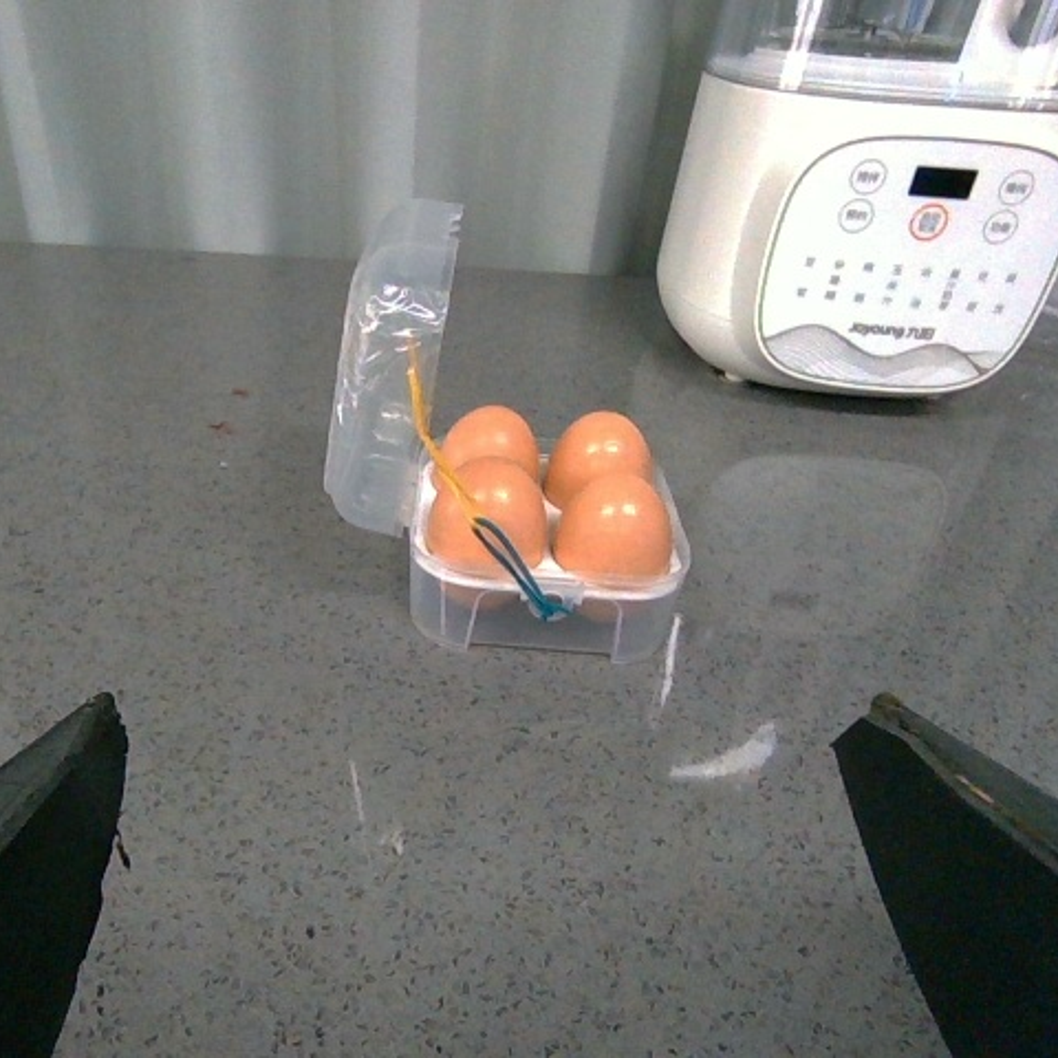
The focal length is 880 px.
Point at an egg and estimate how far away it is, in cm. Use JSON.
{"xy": [605, 441], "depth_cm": 33.0}
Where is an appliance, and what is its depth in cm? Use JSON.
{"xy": [878, 203], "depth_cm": 44.2}
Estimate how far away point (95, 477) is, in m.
0.406
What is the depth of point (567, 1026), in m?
0.202
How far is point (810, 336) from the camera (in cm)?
47.9
